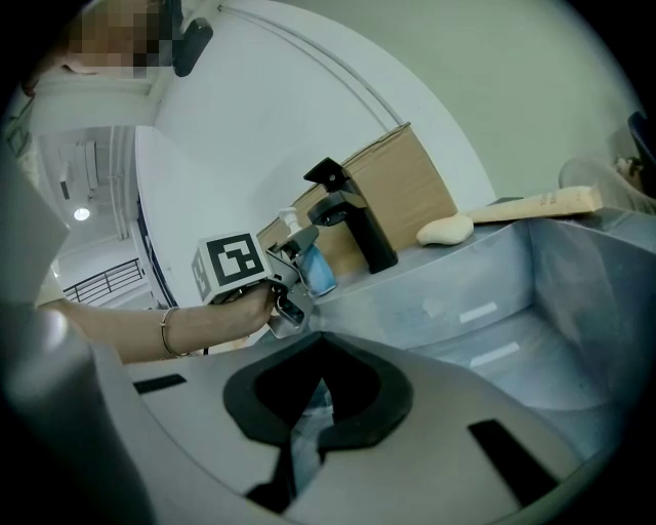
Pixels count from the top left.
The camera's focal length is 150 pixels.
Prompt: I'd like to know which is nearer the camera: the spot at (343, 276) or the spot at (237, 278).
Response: spot at (237, 278)

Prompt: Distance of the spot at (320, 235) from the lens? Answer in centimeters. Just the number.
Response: 34.6

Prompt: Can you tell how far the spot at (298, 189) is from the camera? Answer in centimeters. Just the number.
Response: 37.2

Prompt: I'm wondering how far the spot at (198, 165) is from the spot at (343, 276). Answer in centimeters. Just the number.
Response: 80.1

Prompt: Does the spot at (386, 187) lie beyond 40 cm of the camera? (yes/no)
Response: No

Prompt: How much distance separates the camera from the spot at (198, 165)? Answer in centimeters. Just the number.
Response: 52.1

